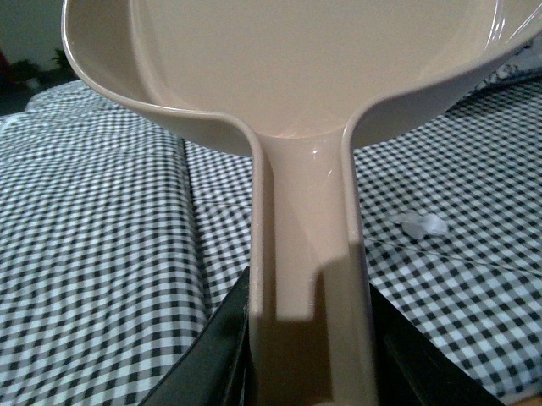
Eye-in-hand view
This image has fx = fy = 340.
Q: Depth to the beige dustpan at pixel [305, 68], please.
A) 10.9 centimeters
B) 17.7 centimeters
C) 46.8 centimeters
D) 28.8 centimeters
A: B) 17.7 centimeters
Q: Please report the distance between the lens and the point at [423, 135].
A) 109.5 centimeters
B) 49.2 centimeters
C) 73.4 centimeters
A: C) 73.4 centimeters
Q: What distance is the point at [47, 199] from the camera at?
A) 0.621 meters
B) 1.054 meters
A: A) 0.621 meters
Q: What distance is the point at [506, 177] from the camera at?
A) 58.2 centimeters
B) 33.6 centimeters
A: A) 58.2 centimeters
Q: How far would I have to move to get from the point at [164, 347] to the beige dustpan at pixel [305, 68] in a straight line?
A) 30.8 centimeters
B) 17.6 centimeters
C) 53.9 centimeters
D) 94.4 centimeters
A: A) 30.8 centimeters
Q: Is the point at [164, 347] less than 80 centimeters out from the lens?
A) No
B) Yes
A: B) Yes
